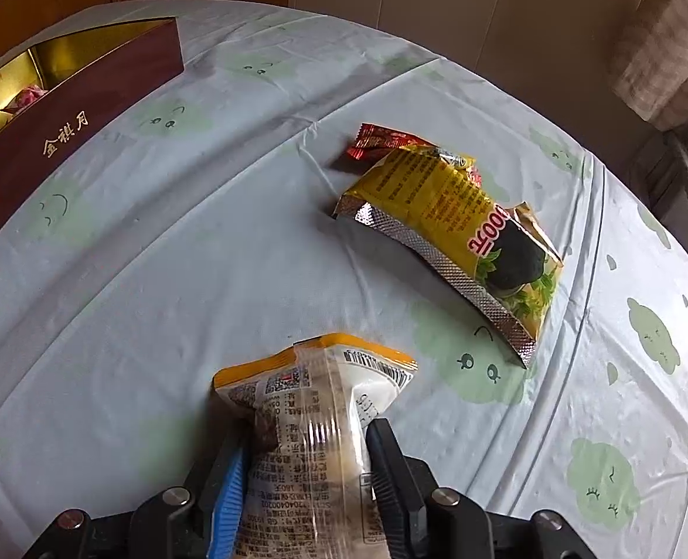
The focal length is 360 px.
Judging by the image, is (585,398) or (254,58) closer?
(585,398)

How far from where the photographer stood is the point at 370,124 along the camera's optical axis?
0.209 metres

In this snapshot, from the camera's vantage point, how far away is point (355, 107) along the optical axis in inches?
9.17

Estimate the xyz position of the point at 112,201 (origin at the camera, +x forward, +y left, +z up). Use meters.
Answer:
(0.165, 0.124, 0.047)

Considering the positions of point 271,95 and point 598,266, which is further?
point 271,95

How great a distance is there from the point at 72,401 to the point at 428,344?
0.149 m

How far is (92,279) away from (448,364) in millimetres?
164

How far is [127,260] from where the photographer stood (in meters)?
0.145

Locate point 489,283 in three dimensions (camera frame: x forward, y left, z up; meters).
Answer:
(0.149, -0.064, 0.000)

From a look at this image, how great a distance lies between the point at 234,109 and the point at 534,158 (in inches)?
8.81

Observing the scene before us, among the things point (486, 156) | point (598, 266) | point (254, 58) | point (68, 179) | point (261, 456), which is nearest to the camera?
point (261, 456)

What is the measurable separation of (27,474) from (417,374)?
168 mm

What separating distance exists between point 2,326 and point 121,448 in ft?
0.322

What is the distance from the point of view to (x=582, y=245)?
0.205m

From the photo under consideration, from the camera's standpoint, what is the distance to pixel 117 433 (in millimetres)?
105

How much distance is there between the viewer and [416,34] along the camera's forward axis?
3.450ft

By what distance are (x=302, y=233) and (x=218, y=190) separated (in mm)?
52

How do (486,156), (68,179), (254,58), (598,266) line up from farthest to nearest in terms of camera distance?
1. (254,58)
2. (486,156)
3. (598,266)
4. (68,179)

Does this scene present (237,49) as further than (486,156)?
Yes

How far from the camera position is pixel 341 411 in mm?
100

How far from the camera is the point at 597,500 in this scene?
11.9 centimetres

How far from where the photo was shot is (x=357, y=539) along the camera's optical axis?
8.4 centimetres

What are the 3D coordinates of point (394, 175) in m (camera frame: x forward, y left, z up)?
(0.156, -0.023, 0.047)
